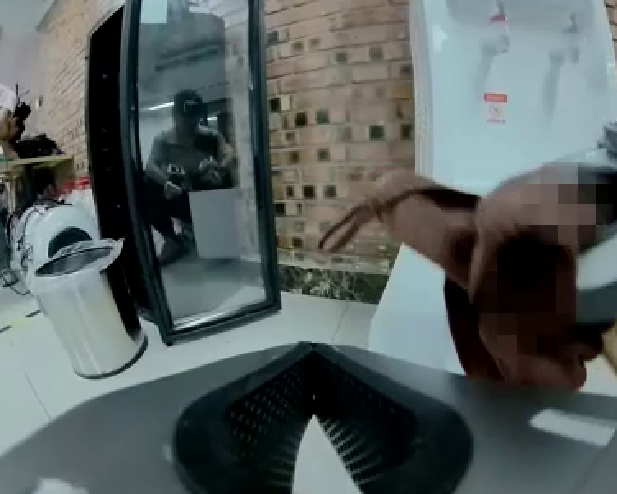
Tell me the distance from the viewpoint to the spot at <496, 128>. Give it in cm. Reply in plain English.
The camera sees the spot at <496, 128> at a depth of 27.0 cm.
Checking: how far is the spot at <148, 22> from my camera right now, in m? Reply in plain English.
From the lens, the spot at <148, 22> is about 0.407 m away.
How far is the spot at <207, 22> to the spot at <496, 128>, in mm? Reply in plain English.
Going straight from the spot at <207, 22> to the spot at <496, 128> covers 726 mm.
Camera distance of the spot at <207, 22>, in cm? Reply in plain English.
The distance between the lens and the spot at <207, 22> is 48.1 cm.
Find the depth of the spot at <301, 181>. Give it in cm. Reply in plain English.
The camera is separated from the spot at <301, 181> by 81.0 cm.
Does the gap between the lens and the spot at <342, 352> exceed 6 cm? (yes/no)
yes
